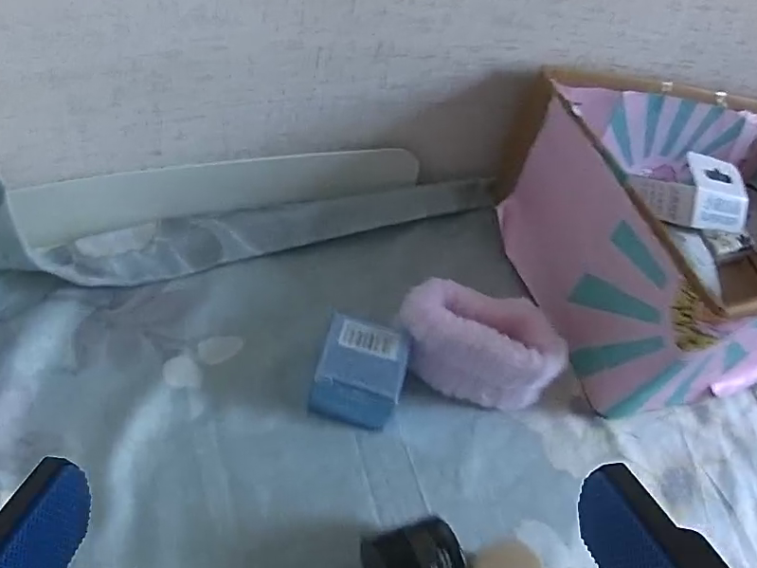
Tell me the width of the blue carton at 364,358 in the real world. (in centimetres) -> About 3.8 cm.
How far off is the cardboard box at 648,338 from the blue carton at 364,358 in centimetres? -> Straight line: 13.5 cm.
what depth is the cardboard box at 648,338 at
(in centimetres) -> It's 24.5 cm away.
